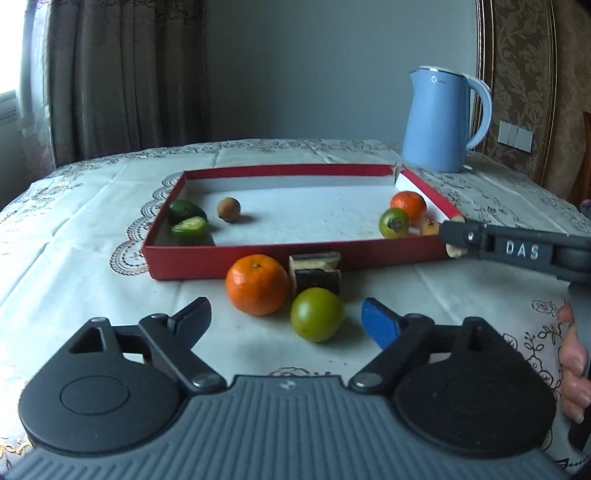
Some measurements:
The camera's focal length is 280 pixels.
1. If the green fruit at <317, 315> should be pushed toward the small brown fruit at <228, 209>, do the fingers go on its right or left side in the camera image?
right
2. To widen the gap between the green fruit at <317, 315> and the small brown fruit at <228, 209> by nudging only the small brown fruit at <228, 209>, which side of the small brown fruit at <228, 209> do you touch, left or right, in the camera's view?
right
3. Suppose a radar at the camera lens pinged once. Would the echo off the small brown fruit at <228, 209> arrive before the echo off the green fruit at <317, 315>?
no
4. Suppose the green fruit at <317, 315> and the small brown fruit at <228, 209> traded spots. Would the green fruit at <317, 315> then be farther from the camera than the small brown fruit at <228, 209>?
yes
